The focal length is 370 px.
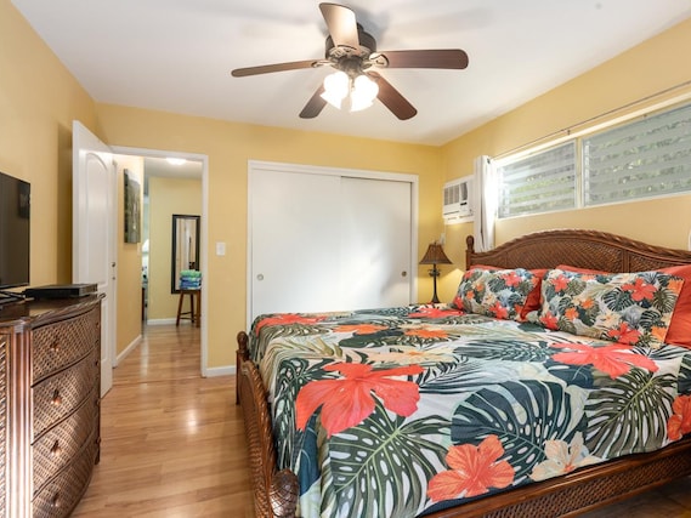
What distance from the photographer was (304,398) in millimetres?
1177

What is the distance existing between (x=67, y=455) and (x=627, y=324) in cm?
263

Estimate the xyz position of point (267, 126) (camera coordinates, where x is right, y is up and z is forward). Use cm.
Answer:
(-77, 132, 369)

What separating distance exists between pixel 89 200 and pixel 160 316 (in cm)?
387

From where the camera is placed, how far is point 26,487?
4.21 feet

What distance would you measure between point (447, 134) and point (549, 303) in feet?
7.63

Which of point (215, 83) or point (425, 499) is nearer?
point (425, 499)

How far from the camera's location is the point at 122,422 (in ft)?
8.32

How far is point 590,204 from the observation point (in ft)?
8.18

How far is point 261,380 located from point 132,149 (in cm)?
265

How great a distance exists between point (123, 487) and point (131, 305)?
3151mm

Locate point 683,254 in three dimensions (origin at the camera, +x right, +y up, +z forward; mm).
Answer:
(1819, 26, 1890)

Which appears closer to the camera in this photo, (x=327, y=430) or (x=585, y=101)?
(x=327, y=430)

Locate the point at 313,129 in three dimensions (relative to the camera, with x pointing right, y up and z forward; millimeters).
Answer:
(-316, 1333, 3767)

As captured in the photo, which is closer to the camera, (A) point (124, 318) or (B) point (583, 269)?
(B) point (583, 269)

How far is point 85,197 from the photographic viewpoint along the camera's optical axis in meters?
2.68

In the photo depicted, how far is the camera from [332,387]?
120 centimetres

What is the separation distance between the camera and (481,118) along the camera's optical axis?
339cm

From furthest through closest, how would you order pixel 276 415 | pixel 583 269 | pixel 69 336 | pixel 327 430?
pixel 583 269 > pixel 69 336 > pixel 276 415 > pixel 327 430

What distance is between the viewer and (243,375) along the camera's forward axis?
2.32 metres

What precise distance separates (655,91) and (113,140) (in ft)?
13.2

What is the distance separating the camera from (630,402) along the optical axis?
4.55 feet

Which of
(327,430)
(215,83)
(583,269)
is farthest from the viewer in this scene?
(215,83)
